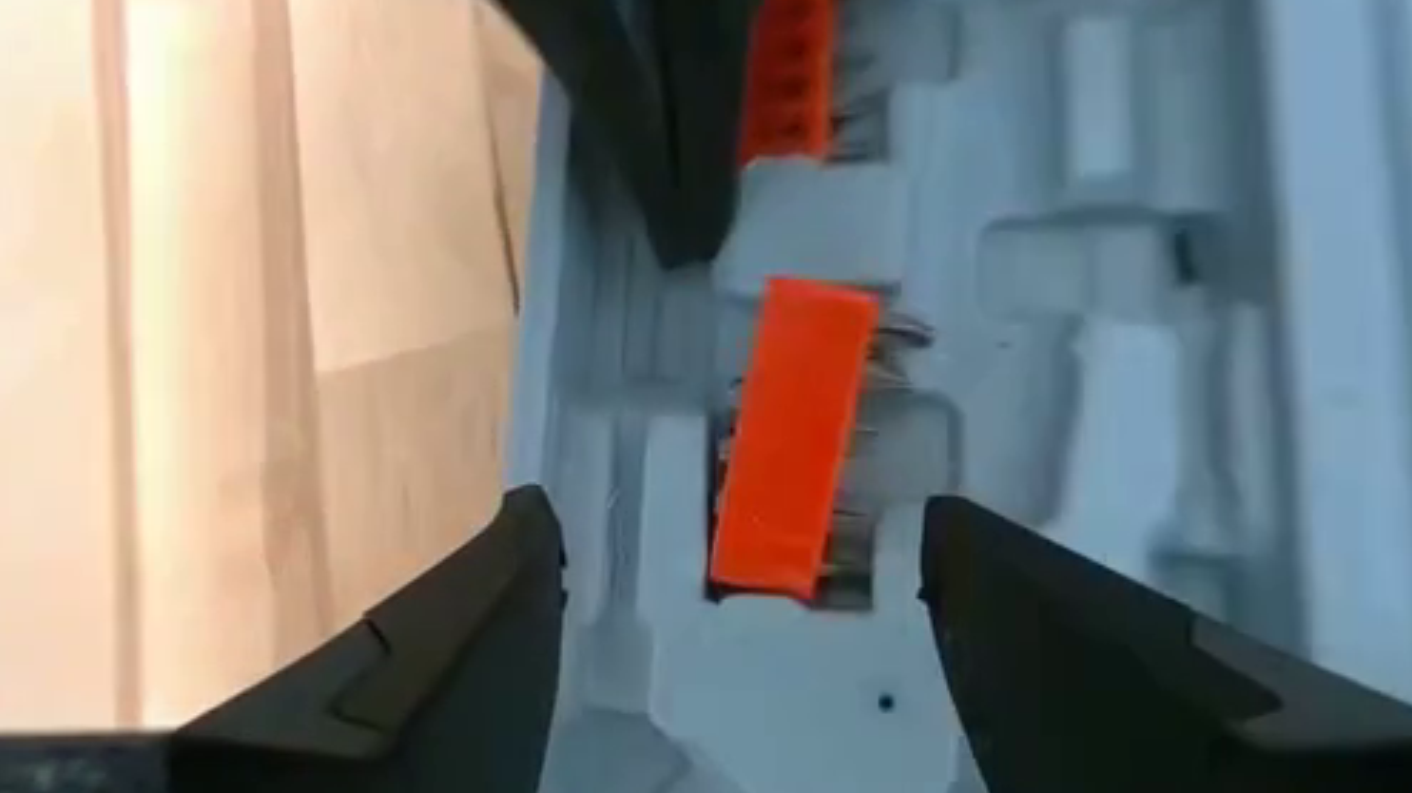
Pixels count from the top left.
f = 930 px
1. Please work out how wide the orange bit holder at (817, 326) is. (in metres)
From the image, the width of the orange bit holder at (817, 326) is estimated at 0.017 metres.
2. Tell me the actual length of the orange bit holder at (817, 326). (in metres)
End to end, the orange bit holder at (817, 326) spans about 0.049 metres.
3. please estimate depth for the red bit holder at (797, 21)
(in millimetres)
The distance from the camera to the red bit holder at (797, 21) is 159 millimetres.
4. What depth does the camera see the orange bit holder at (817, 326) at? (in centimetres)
The orange bit holder at (817, 326) lies at roughly 14.4 centimetres from the camera.
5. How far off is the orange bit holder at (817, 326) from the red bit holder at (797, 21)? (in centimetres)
The real-world distance between the red bit holder at (797, 21) and the orange bit holder at (817, 326) is approximately 5.6 centimetres.
